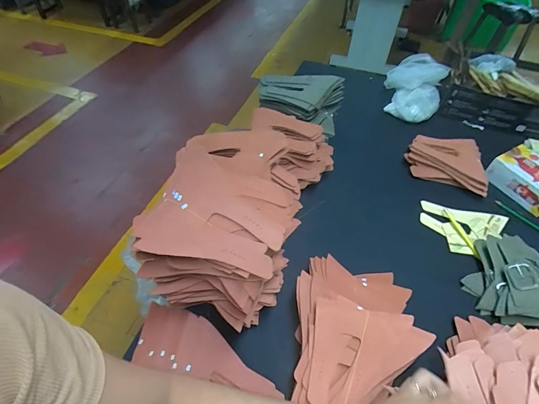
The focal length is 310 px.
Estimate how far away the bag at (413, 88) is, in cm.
95.7
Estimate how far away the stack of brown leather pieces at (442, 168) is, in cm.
81.0
